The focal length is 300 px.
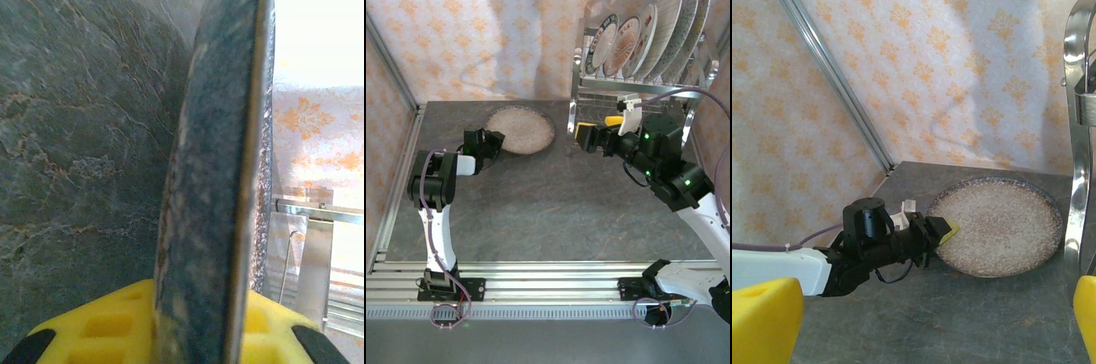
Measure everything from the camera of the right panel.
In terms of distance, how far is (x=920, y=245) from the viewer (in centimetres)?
54.3

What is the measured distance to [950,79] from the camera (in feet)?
2.14

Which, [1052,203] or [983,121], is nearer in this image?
[1052,203]

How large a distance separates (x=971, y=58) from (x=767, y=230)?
627 millimetres

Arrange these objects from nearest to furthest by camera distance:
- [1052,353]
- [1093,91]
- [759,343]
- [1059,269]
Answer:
[759,343]
[1093,91]
[1052,353]
[1059,269]

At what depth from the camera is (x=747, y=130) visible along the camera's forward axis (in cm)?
70.3

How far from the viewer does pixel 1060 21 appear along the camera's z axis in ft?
1.47

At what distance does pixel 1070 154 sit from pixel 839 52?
0.62m

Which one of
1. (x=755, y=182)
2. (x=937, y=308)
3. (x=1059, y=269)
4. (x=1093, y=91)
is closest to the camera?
(x=1093, y=91)

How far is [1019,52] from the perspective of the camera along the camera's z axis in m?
0.52

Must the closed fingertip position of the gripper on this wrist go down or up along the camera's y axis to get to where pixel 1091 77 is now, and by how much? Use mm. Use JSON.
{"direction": "up", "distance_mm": 129}

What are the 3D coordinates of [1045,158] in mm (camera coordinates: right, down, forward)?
(299, -54, 649)

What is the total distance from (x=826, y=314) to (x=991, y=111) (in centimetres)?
56.6

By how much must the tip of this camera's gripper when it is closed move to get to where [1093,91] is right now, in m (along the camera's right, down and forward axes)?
(0.163, -0.121, 0.173)

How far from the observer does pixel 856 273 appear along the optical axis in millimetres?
476

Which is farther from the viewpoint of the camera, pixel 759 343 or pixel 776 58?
pixel 776 58

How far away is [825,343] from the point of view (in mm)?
593

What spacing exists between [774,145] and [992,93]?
53.3 centimetres

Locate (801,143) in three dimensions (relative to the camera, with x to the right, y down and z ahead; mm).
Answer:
(-294, -101, 801)

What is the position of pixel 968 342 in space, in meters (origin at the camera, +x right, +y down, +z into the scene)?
(0.089, 0.262, 0.477)

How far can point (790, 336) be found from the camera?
91mm

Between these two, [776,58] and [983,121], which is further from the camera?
[776,58]

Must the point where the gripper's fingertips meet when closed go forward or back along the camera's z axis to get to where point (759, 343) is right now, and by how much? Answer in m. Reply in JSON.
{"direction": "back", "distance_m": 0.017}

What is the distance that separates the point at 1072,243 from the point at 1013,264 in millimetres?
172

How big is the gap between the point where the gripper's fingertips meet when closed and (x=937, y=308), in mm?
494

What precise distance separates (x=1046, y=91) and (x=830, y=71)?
0.56 metres

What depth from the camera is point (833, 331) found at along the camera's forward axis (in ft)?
1.99
